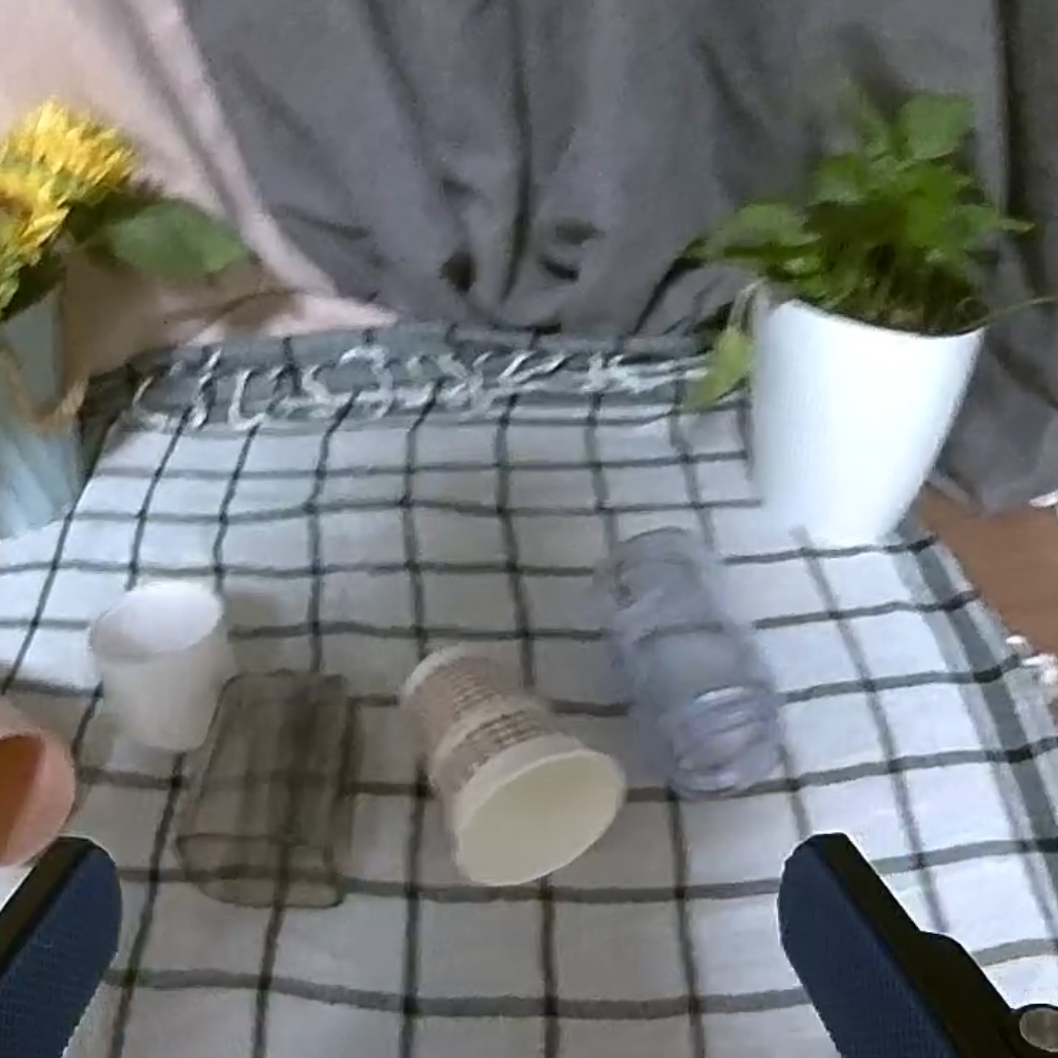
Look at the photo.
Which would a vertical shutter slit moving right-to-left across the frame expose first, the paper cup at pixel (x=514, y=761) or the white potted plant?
the white potted plant
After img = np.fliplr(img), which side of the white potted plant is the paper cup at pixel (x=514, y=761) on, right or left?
right
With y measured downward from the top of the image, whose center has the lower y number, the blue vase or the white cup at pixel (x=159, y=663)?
the blue vase
